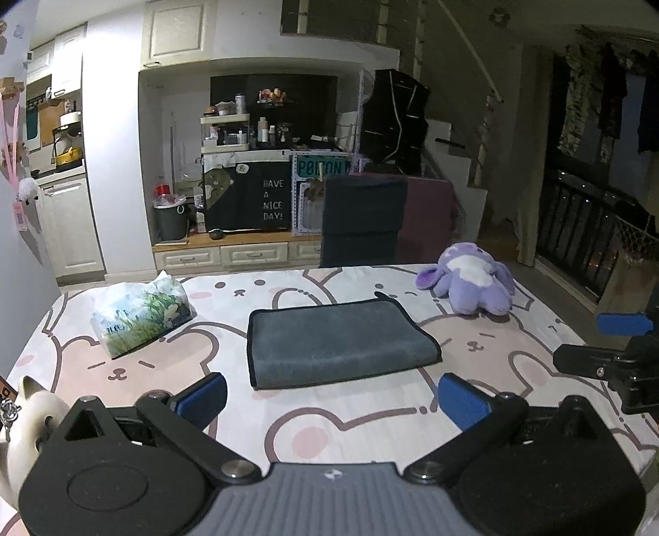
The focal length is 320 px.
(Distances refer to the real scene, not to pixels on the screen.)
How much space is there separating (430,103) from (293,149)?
104.2 cm

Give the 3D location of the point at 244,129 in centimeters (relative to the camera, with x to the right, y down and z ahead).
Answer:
(-58.2, -96.9, 201.2)

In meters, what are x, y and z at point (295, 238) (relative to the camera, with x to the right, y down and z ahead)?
(-0.246, -0.211, 2.297)

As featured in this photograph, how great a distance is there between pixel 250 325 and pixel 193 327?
4.51 inches

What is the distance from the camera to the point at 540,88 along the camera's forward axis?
7.373 ft

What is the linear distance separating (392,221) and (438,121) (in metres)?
1.169

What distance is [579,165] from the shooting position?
2167 millimetres

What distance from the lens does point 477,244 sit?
106.54 inches

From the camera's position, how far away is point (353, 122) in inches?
81.37

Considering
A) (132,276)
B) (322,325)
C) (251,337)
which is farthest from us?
(132,276)

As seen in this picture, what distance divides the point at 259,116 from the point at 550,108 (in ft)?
8.757

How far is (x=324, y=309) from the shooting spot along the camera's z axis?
608 millimetres

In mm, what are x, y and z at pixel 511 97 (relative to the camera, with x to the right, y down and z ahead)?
(1718, -1688, 2396)

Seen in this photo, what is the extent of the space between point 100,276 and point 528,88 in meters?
4.153

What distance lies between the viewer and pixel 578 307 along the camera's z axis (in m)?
2.133

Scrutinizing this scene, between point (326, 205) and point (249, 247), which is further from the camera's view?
point (249, 247)

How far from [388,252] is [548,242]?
2.233 m

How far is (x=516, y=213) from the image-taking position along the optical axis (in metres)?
2.880

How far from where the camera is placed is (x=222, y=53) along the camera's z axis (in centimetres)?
156.9

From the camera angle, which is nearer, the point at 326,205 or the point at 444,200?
the point at 326,205

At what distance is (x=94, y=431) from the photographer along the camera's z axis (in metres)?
0.073

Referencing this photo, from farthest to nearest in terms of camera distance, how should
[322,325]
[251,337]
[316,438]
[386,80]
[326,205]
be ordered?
[386,80], [326,205], [322,325], [251,337], [316,438]

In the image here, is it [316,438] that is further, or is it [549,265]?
[549,265]
